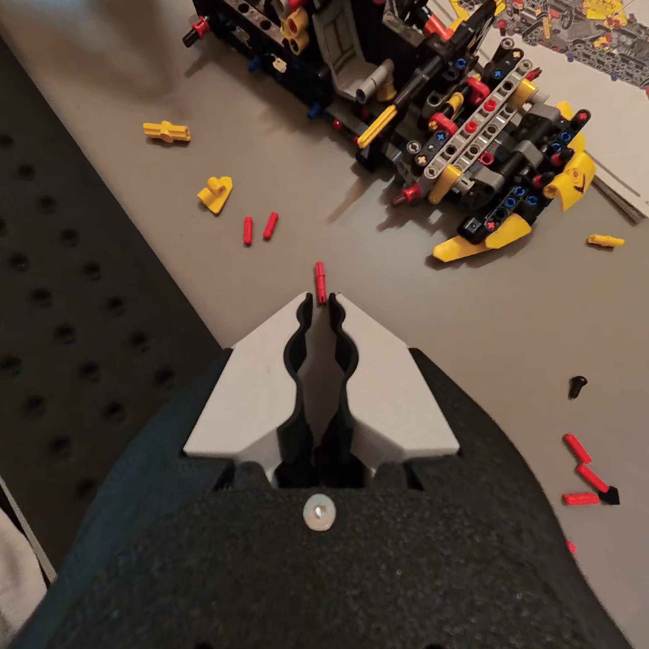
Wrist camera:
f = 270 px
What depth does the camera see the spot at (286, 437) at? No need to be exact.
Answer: 0.07 m.
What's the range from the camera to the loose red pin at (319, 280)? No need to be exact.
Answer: 0.15 m.
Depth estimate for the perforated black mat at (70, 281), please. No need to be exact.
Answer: 0.13 m.
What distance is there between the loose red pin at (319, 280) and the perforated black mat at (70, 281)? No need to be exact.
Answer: 0.12 m.
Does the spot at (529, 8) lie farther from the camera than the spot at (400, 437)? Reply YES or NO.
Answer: YES.
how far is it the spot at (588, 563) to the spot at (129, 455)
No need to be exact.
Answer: 0.21 m.
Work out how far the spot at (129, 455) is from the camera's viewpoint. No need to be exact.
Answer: 0.06 m.
